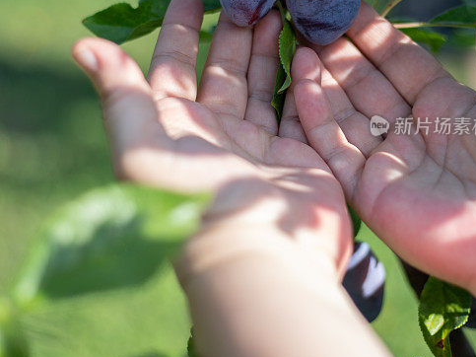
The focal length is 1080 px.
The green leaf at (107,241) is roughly 3.3 centimetres across.
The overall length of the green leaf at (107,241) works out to 6.8 centimetres.
